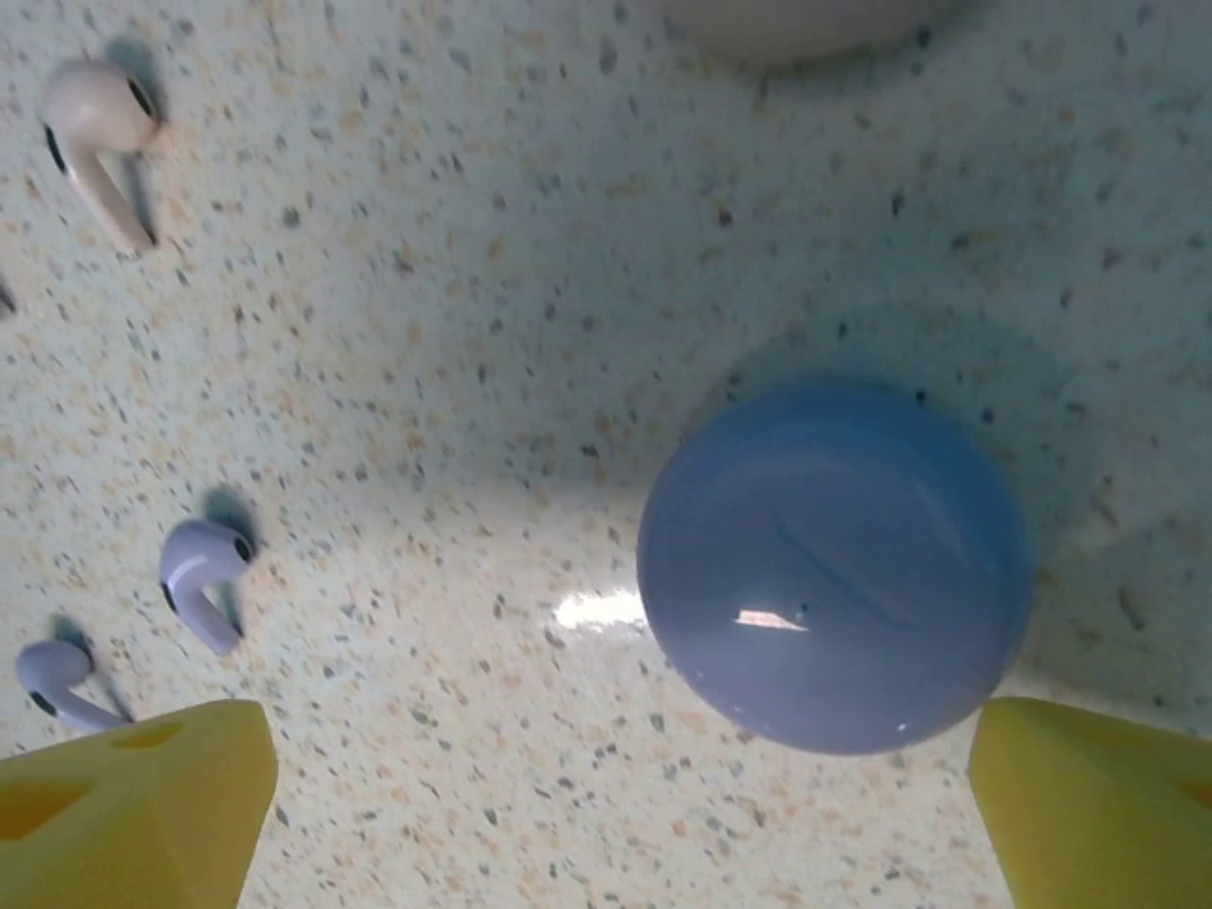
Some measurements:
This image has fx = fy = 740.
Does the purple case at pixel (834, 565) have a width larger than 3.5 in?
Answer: no
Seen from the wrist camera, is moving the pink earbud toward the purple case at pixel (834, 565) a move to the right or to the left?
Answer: right
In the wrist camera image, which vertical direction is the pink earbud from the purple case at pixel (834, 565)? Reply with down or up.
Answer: up
